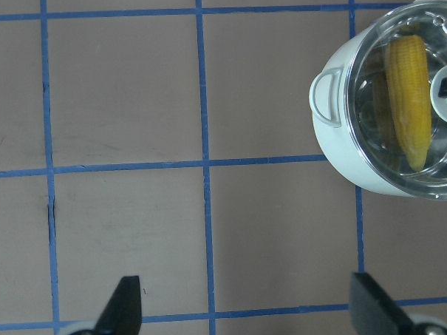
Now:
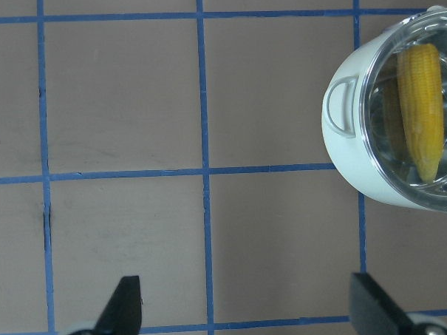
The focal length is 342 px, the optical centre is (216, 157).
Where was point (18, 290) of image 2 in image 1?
[23, 280]
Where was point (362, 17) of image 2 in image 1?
[357, 11]
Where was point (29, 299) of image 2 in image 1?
[34, 290]
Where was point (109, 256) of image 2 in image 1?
[112, 247]
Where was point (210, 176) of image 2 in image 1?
[211, 168]
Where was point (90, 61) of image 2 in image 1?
[92, 56]
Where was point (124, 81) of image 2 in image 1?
[125, 76]
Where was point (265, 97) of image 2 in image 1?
[263, 90]
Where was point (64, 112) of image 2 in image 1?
[67, 107]
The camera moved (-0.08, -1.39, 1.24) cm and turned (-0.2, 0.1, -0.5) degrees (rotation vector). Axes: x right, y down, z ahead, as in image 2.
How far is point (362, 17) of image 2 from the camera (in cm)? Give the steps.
Match in image 1: (357, 11)
Lens distortion: small
With the camera's turn undone = (357, 11) rotated by (0.2, -0.1, 0.5) degrees = (358, 11)
Parallax in y = 11 - 17 = -6 px, too small to triangulate
Depth by eye ~ 53.0 cm
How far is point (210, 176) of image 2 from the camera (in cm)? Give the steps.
Match in image 1: (211, 168)
Lens distortion: small
With the camera's turn undone = (211, 168) rotated by (0.2, -0.1, 0.5) degrees = (210, 167)
Parallax in y = 167 - 176 = -9 px, too small to triangulate
Depth by eye ~ 51.9 cm
